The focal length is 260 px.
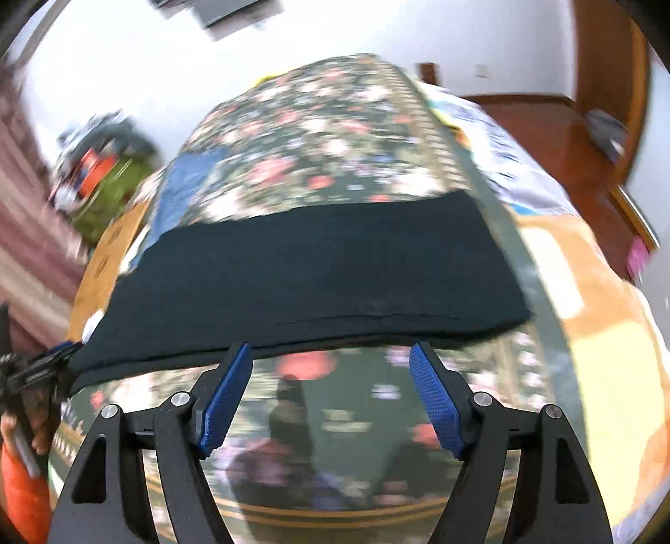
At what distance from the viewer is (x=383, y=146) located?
0.39 metres

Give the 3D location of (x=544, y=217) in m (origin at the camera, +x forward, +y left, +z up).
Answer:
(0.256, -0.268, 0.072)

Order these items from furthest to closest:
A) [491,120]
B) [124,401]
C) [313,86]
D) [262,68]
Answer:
[262,68]
[313,86]
[491,120]
[124,401]

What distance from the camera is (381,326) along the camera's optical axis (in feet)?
0.57

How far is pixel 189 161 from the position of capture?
1.896 ft

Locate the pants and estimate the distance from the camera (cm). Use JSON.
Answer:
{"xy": [303, 275], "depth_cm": 21.3}

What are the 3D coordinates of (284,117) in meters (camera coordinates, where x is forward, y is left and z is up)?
(0.545, 0.116, 0.367)

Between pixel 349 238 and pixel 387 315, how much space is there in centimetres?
9.2

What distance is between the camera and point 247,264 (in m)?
0.23

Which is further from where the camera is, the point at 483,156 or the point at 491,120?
the point at 491,120

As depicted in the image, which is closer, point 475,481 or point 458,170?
point 475,481

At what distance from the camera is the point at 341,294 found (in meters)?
0.20

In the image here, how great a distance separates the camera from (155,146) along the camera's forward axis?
130.5 centimetres

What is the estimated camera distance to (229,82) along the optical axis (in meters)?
1.11

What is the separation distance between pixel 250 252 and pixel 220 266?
3.2cm

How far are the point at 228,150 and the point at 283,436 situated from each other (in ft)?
2.23

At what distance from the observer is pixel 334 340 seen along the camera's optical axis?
16.7cm

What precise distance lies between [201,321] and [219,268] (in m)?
0.06
